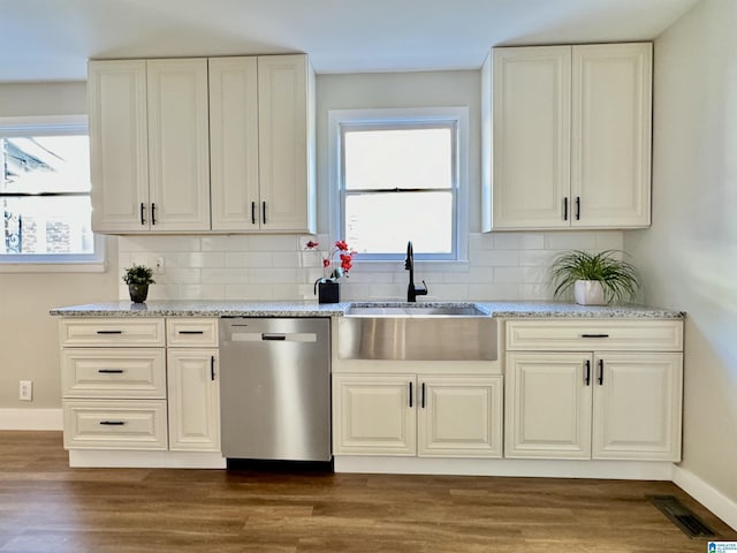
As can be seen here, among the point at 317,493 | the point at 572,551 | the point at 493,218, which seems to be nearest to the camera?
the point at 572,551

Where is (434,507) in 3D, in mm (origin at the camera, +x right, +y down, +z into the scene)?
(309, 1078, 1948)

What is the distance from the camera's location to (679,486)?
6.87ft

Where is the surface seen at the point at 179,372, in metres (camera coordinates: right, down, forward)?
(-1.03, 0.52, 2.26)

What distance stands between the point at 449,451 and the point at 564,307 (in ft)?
3.34

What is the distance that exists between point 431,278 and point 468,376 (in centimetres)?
79

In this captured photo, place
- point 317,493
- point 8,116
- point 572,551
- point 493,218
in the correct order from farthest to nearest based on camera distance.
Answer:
point 8,116 → point 493,218 → point 317,493 → point 572,551

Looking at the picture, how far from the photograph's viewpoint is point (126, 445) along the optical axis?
7.49 feet

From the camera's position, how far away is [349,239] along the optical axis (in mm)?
2871

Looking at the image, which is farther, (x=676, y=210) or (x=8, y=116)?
(x=8, y=116)

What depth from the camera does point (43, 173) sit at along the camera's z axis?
2.94 metres

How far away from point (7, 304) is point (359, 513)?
2805 mm

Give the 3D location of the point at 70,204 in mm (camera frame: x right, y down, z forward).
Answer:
(-2092, -506, 2934)

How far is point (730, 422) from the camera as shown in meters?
1.82

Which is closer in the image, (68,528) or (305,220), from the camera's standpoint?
(68,528)

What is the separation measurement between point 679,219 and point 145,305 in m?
2.97

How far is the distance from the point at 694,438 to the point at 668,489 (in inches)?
11.6

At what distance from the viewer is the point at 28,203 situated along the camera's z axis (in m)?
2.94

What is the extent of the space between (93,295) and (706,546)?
3.59 metres

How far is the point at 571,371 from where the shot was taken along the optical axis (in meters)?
2.14

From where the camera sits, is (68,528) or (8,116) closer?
(68,528)

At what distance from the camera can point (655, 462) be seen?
216cm

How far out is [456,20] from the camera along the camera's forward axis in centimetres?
214
